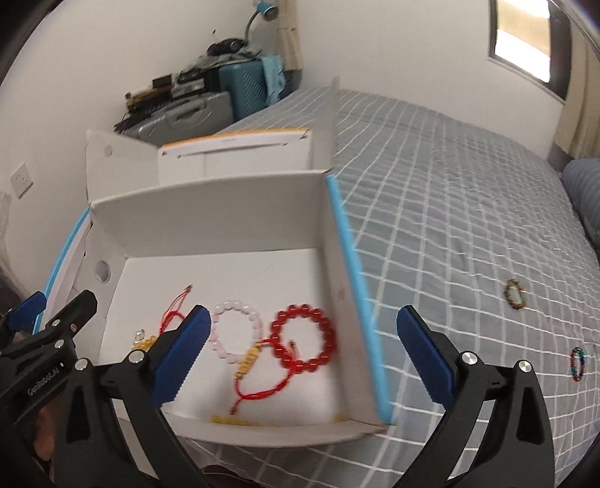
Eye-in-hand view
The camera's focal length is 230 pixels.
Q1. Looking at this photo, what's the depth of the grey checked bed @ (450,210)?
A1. 409 mm

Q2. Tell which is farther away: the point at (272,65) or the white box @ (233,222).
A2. The point at (272,65)

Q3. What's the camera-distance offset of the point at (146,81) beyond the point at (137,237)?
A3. 311 mm

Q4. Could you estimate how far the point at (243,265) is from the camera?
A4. 297 mm

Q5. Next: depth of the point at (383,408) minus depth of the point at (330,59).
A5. -822 mm

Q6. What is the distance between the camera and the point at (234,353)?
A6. 218 mm

